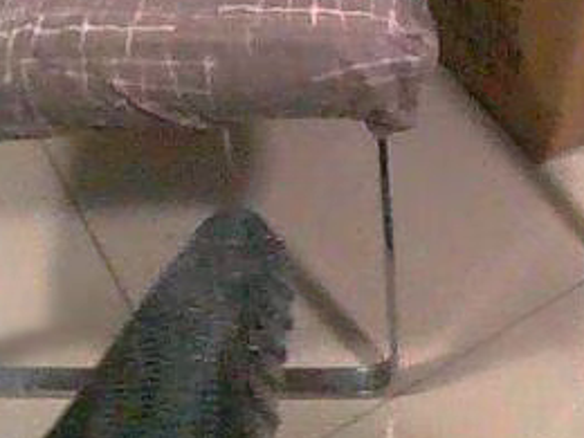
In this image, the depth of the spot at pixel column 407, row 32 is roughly 0.510m.
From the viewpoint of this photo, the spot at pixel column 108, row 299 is 0.888m away.
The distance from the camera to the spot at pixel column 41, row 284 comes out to 0.902m.
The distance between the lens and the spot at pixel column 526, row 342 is 0.833m.
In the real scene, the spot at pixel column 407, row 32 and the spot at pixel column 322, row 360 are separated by 0.404m, point to point.
